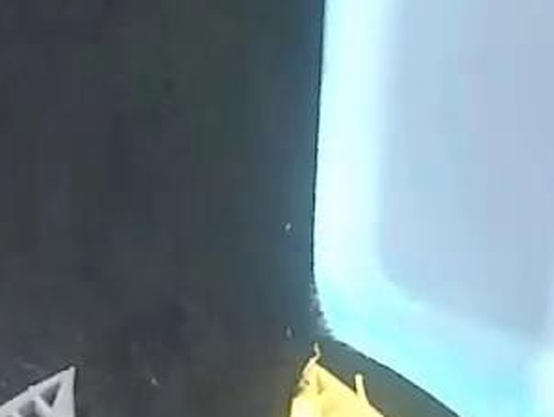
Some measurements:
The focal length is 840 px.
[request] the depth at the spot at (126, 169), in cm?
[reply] Somewhere near 25.3 cm.
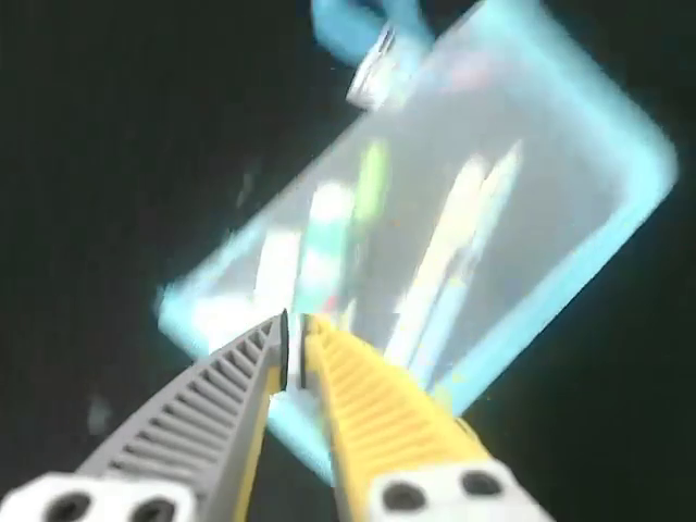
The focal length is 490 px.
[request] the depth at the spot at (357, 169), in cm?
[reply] Somewhere near 24.7 cm.
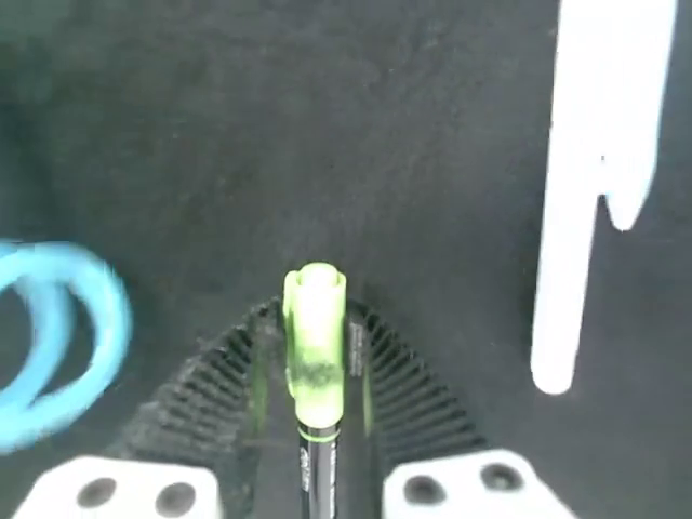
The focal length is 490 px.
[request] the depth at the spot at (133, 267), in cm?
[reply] Somewhere near 15.0 cm.
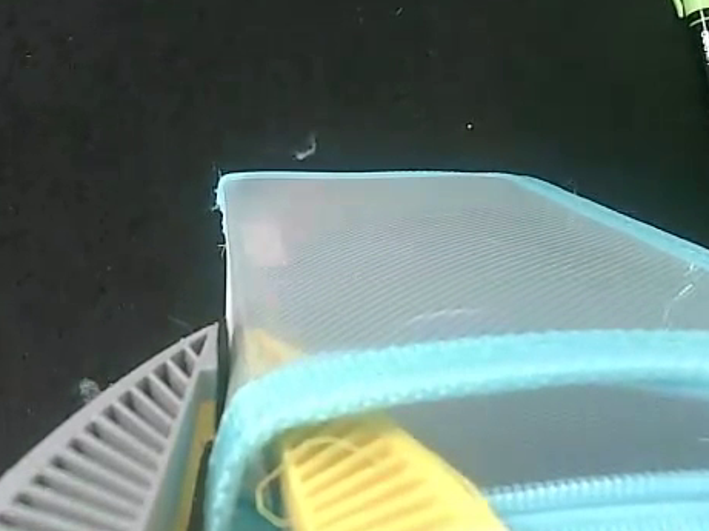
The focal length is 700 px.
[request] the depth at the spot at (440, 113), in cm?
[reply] Somewhere near 29.8 cm.
